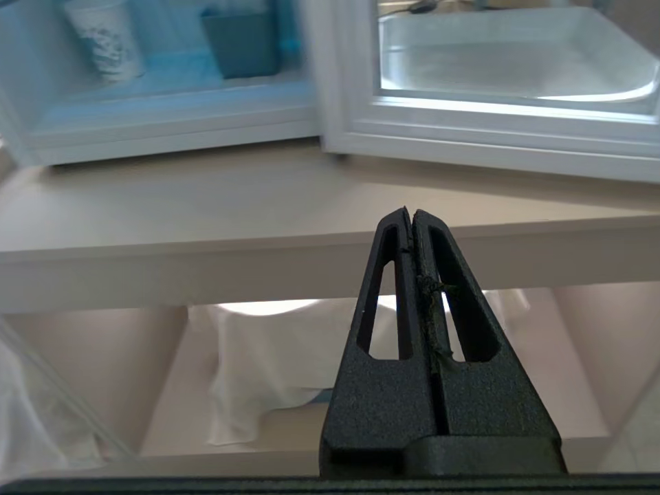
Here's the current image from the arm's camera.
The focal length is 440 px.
Work out how far the fridge @ column 173, row 117 is from the camera's viewpoint. [centimetres] Digits only.
=> 52.6
Estimate the distance between the camera and pixel column 590, row 122. [centimetres] Digits only.
=> 38.9
Quick one: depth of pixel column 301, row 341, in centimetres? Digits only.
=> 72.2
From the camera's point of view, is pixel column 592, row 216 more than 70 centimeters away?
=> No
So how far away from us is pixel column 258, row 213 in this picture, in centimetres? Digits only.
=> 46.0
